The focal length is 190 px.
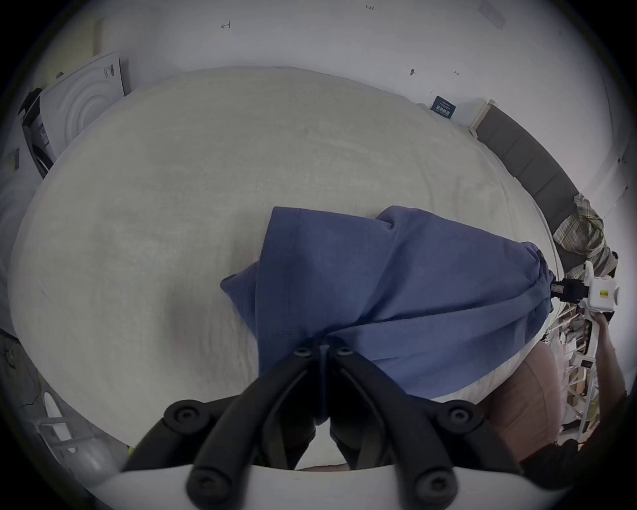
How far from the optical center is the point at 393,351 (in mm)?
113

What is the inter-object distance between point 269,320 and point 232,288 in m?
0.033

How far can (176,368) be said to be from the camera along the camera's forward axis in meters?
0.090

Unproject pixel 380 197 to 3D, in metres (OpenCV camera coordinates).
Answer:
(0.069, -0.066, 0.200)

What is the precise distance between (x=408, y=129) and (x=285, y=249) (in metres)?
0.448

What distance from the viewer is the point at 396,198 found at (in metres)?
0.207

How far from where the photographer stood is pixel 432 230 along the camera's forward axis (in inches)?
5.62

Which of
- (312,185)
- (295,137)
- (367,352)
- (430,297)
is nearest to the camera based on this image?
(367,352)

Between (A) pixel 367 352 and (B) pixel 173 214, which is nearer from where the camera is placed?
(A) pixel 367 352

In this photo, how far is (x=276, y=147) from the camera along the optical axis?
0.661 ft

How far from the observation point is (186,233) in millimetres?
132

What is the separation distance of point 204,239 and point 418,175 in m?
0.293

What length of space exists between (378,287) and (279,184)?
0.132 meters

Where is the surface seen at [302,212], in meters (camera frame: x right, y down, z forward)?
(-0.011, -0.029, 0.126)

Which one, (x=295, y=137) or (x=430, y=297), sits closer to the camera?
(x=430, y=297)

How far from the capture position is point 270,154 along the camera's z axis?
0.633 ft

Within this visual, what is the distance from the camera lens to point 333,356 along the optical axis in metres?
0.080

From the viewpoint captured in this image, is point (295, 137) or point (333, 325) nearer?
point (333, 325)

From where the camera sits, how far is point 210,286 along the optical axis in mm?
120

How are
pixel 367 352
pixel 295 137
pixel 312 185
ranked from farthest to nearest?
pixel 295 137
pixel 312 185
pixel 367 352

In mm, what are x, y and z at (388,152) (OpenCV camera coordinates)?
(109, -163, 257)

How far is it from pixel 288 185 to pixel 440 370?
0.216 meters

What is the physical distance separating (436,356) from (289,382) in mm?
120
